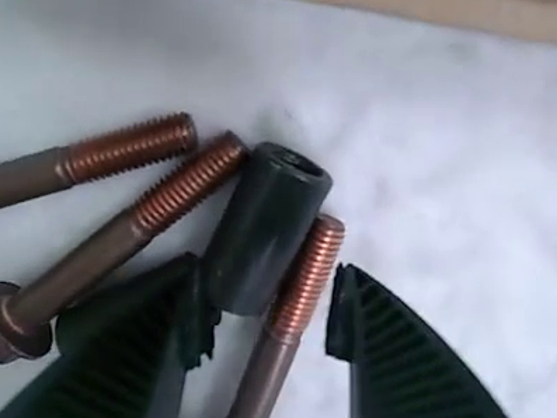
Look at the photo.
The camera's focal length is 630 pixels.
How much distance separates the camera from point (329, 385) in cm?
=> 15.6 cm
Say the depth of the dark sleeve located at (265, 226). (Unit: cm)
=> 13.0 cm
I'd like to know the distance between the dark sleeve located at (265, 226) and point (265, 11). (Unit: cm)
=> 4.6 cm
